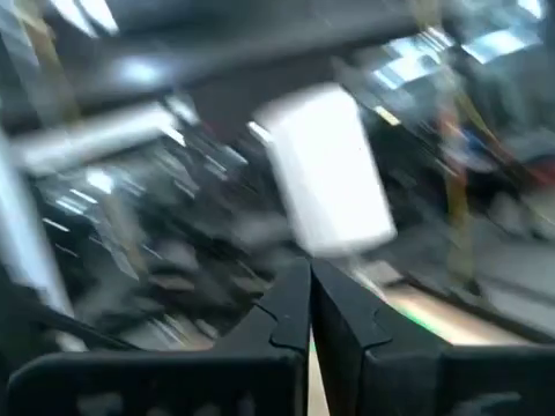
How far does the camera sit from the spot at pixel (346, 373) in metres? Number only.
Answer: 0.07
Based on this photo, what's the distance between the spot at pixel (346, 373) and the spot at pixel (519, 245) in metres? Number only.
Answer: 3.45
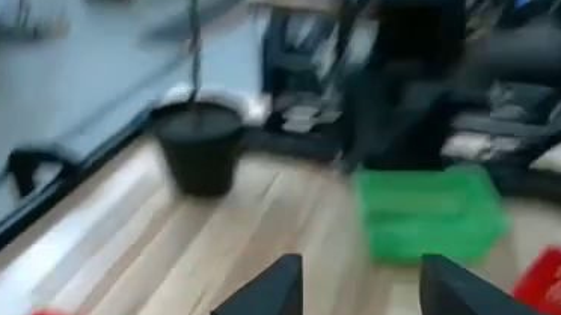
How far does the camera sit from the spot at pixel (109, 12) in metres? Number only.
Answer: 4.28
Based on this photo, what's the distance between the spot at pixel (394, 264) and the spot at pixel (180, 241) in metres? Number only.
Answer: 0.25
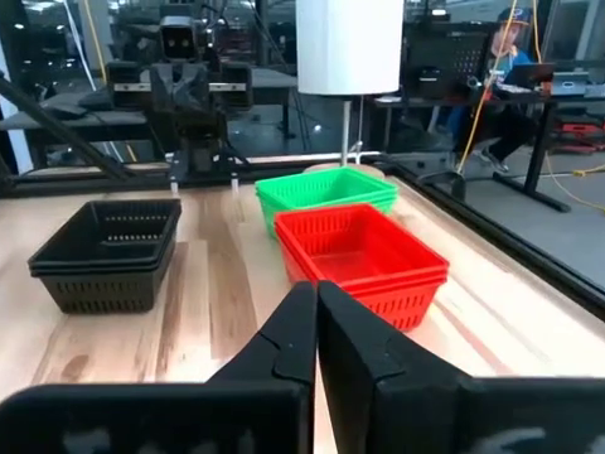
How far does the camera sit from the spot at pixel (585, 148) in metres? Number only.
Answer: 4.12
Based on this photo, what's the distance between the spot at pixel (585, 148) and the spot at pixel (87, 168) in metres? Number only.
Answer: 4.65
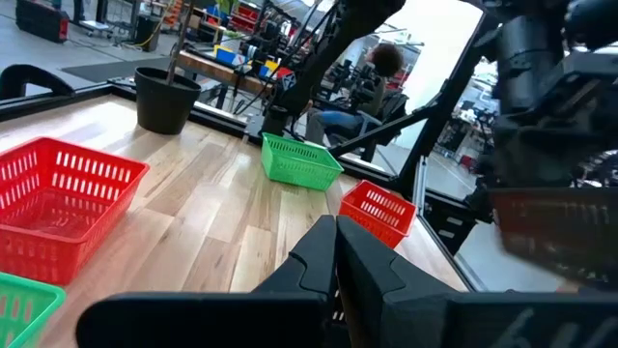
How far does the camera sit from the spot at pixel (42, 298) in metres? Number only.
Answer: 0.20
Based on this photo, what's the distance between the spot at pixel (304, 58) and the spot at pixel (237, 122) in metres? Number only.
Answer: 0.25
